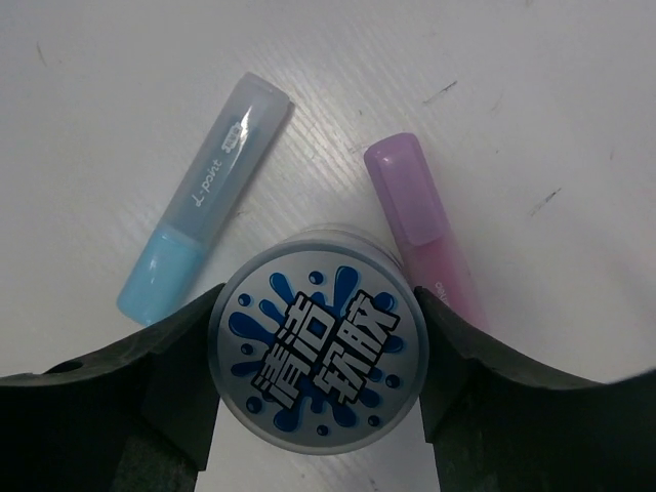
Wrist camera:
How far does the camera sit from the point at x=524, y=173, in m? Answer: 0.168 m.
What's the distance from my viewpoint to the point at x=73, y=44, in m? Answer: 0.175 m.
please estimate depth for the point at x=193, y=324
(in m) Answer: 0.104 m.
